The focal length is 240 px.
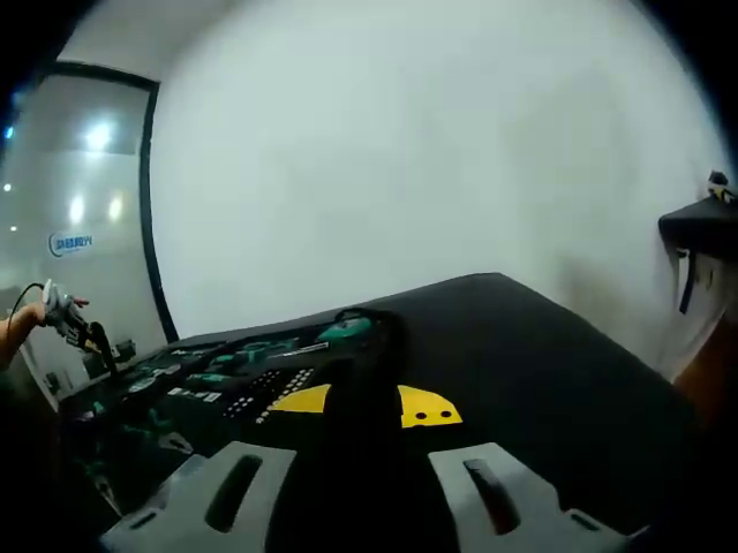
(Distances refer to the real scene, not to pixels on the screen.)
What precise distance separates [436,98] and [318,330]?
0.575m

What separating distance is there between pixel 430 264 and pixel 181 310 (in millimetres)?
986

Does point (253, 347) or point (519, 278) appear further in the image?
point (519, 278)

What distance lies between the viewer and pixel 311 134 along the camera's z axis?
0.559 m

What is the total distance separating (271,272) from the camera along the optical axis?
0.656 meters

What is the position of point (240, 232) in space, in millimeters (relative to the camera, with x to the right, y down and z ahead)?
(-381, -131, 663)

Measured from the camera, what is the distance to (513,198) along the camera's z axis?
1.523 feet

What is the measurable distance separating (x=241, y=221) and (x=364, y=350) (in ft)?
2.110

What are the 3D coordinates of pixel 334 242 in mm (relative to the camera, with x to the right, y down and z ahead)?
(-77, -81, 594)

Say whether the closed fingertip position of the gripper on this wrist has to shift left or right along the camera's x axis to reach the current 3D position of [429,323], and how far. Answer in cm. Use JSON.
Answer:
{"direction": "right", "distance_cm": 4.7}

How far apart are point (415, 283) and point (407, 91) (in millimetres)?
486

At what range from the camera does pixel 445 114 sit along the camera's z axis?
0.467m

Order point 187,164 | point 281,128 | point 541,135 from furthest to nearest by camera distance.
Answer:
point 187,164 → point 281,128 → point 541,135

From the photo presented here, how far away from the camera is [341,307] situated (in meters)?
0.619

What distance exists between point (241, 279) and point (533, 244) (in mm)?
810

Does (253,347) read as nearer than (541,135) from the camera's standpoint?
Yes

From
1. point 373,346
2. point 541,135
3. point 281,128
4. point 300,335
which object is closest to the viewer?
point 373,346

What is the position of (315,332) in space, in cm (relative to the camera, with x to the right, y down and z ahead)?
(-6.4, 7.1, 29.5)

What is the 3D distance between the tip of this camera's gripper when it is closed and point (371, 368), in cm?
2.2

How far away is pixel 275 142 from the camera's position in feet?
1.929

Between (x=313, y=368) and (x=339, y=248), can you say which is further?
(x=339, y=248)

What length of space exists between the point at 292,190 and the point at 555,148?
2.268ft

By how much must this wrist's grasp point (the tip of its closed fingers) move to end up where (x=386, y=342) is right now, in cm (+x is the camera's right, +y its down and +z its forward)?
(0.5, -0.3, 5.8)

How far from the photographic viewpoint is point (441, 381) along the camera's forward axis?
12.2 centimetres

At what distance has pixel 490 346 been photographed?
14.5 cm

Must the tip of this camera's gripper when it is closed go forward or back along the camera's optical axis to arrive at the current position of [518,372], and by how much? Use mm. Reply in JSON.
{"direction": "back", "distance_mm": 21}

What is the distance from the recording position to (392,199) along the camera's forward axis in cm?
54.0
